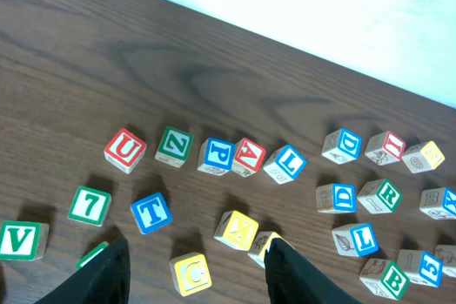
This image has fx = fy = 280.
[request] Suppose the yellow block @ (431, 152) and a cup placed at the exact middle of the image trade positions. Which way does the yellow block @ (431, 152) travel, right or left?
[reply] left
[request] If you scatter-plot the objects' pixel coordinates on matplotlib's default y-up axes without inverting them, which of the yellow block @ (431, 152) or the yellow-faced cube @ (238, 227) is plotted lower?
[reply] the yellow block
[request] In this photo, which edge of the yellow block @ (431, 152) faces toward the small wooden cube @ (189, 266): left or right?
[reply] left
